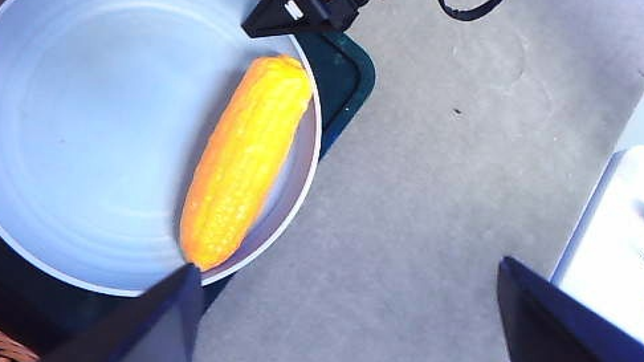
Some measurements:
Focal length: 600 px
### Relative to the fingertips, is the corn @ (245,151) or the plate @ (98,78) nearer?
the corn

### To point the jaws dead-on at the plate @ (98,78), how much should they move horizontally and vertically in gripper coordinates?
left: 16.1 cm / down: 3.1 cm

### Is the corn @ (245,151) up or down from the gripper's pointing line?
down

